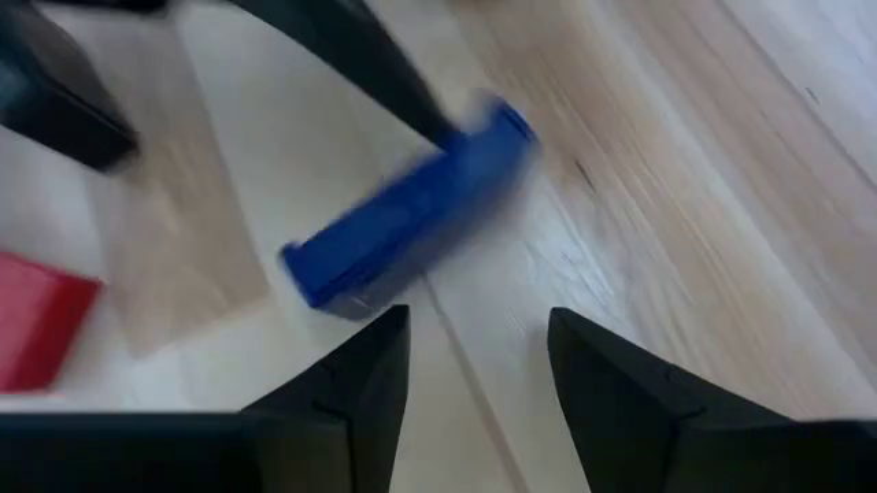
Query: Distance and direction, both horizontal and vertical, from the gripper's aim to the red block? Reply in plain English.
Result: 0.118 m left and 0.001 m up should do it.
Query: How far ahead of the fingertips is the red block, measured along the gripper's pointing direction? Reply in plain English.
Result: About 0.013 m along the axis.
